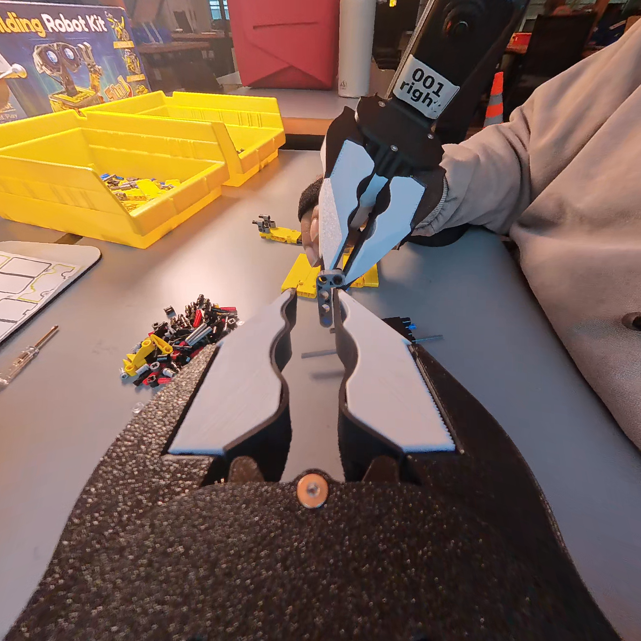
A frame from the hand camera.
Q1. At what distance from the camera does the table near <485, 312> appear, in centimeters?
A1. 28.1 centimeters.

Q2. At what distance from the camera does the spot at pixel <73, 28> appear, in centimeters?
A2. 44.1 centimeters.

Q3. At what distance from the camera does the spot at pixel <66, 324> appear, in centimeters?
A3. 26.6 centimeters.

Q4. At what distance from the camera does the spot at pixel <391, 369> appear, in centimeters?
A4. 8.6 centimeters.

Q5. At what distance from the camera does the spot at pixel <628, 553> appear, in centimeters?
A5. 15.1 centimeters.

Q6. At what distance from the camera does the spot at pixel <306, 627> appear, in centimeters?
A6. 3.7 centimeters.

